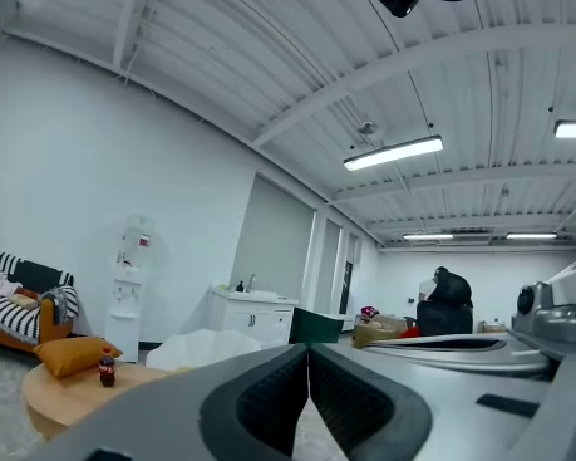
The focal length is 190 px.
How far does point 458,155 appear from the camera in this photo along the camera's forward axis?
1818mm

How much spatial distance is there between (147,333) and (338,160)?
318.9 cm

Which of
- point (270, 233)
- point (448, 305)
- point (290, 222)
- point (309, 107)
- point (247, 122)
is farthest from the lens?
point (290, 222)

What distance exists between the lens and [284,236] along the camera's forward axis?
3.056 meters

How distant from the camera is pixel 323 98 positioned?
159.0 centimetres

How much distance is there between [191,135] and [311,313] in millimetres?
2674

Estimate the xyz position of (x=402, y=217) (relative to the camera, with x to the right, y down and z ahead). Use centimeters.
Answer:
(256.7, -33.3, 387.0)

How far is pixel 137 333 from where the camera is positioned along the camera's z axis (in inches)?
49.45

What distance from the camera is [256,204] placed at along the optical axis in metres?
2.735

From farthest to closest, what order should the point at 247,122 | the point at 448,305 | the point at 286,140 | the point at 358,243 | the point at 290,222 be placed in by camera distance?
the point at 358,243
the point at 290,222
the point at 286,140
the point at 247,122
the point at 448,305

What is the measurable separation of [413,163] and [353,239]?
2.495 metres

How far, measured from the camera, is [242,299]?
1801mm

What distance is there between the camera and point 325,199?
134.91 inches

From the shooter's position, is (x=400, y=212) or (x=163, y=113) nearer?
(x=163, y=113)

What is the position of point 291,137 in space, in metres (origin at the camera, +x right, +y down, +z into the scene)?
(0.036, -1.247, 2.455)

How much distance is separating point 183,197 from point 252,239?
1045 millimetres

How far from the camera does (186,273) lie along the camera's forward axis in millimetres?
1910

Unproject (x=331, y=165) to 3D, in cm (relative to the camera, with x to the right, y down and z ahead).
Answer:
(65.8, -101.2, 282.2)

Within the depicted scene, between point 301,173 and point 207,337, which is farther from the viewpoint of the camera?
point 301,173

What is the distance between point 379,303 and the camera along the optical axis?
4.494 metres

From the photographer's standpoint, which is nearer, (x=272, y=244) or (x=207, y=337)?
(x=207, y=337)

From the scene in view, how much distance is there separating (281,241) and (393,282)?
3.456 m

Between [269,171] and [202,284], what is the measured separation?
1.831 m
